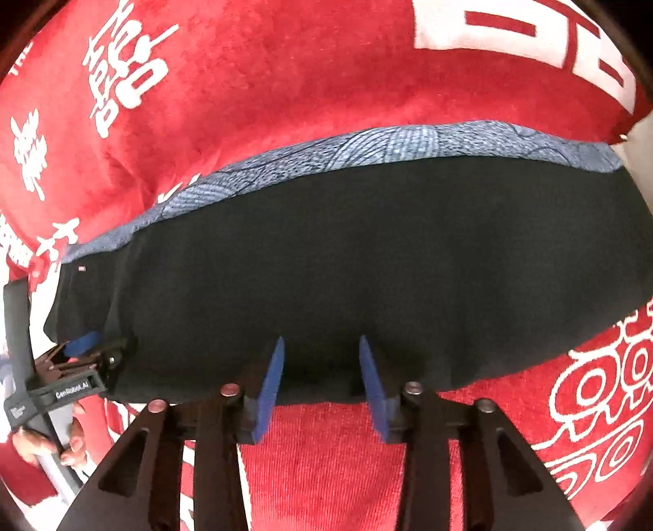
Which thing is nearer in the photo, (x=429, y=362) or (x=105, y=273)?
(x=429, y=362)

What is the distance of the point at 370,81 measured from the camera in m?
0.141

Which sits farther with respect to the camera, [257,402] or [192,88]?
[192,88]

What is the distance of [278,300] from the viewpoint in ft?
0.457

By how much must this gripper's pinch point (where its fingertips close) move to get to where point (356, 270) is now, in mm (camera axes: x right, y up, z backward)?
(17, 41, -6)

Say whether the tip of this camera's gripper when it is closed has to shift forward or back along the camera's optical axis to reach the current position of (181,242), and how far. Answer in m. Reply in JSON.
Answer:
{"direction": "forward", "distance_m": 0.045}

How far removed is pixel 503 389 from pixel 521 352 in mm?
31

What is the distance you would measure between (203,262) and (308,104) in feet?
0.470

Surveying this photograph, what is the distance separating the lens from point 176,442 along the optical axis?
2.38 inches

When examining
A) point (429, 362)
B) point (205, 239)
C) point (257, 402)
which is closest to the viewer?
point (257, 402)

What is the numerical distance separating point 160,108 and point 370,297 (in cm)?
22.4

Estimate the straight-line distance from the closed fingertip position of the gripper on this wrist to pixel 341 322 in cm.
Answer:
1.6

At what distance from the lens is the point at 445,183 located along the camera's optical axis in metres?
0.134

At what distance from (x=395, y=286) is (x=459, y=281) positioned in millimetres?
35

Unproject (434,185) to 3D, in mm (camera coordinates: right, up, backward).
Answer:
(68, 56, -135)

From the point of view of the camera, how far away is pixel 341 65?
0.129 m

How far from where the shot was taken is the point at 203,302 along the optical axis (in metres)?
0.153

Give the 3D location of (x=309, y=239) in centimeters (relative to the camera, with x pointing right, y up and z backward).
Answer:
(-0.7, 2.3, -14.6)

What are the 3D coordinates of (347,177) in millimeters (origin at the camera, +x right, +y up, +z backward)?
(16, 65, -153)

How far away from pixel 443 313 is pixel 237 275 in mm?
120

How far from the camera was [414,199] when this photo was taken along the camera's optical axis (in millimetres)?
137

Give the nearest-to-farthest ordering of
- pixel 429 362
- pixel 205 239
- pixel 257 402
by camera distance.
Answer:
pixel 257 402
pixel 429 362
pixel 205 239

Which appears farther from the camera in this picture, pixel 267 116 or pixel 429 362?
pixel 267 116

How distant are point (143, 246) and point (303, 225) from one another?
158 millimetres

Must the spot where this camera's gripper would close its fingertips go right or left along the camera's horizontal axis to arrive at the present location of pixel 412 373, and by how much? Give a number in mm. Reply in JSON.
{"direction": "right", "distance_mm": 44}

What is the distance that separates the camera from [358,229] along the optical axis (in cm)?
14.1

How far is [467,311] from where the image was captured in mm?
114
